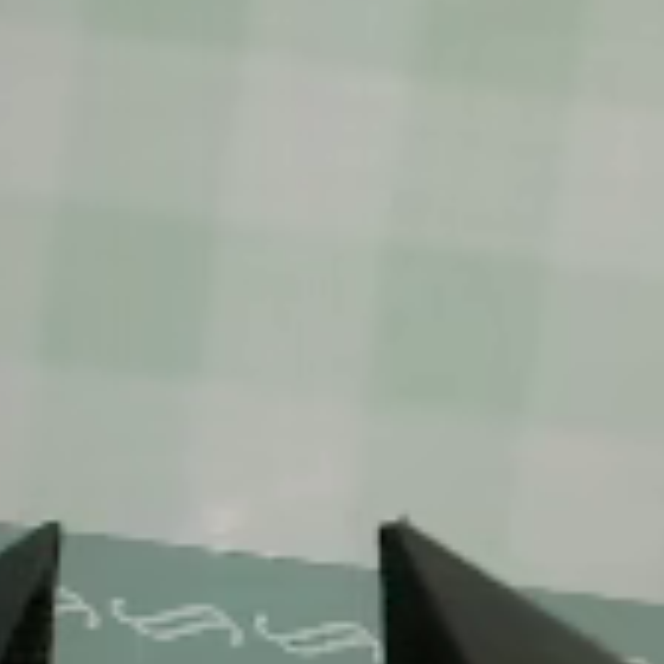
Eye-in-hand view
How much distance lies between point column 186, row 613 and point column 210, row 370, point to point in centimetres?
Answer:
5.9 cm
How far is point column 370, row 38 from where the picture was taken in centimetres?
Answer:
32.4 cm
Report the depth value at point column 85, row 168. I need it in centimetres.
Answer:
31.9 cm
